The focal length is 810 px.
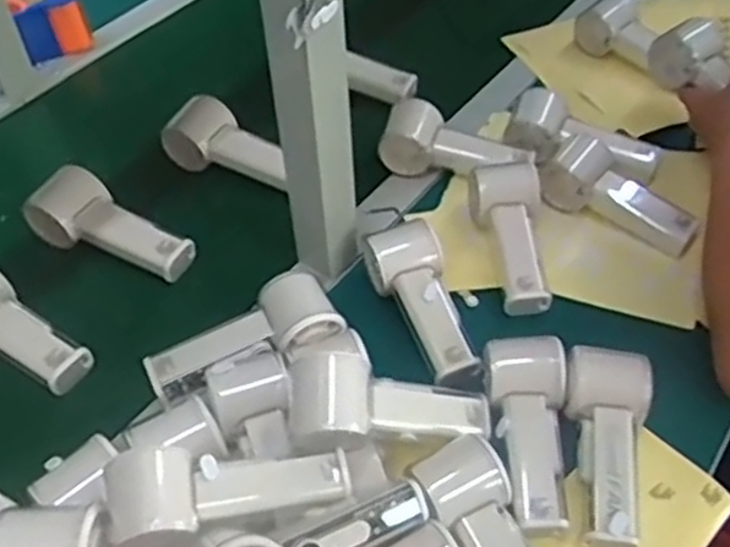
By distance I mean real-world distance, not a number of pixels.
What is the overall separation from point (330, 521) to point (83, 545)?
14.5cm

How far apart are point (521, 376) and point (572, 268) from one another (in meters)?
0.187

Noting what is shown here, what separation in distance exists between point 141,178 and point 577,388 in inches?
26.51

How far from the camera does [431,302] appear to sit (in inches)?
26.28

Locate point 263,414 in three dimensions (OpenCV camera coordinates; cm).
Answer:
(-7.3, 10.3, 59.4)

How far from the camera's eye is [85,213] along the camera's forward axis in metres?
0.753

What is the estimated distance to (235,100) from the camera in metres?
1.027

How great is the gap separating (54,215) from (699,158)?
0.635 metres

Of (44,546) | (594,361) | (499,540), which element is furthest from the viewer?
(594,361)

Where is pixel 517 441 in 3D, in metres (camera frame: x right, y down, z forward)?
(0.113, 0.124, 0.587)

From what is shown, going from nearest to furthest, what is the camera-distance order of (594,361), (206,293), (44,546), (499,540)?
(44,546), (499,540), (594,361), (206,293)

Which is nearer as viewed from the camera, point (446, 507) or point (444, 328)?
point (446, 507)

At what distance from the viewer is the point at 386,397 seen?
57.7 centimetres

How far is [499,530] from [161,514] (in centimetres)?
21.9

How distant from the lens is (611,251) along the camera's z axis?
2.486 ft

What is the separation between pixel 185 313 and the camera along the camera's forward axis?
0.963 m

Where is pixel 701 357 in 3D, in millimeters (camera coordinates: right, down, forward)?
(292, 73, 681)

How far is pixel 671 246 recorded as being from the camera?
2.419 feet

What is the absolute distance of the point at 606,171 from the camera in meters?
0.762

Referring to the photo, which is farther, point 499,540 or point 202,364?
point 202,364

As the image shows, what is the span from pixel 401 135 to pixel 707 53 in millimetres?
349

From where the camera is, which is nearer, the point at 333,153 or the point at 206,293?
the point at 333,153

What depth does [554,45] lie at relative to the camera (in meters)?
0.959
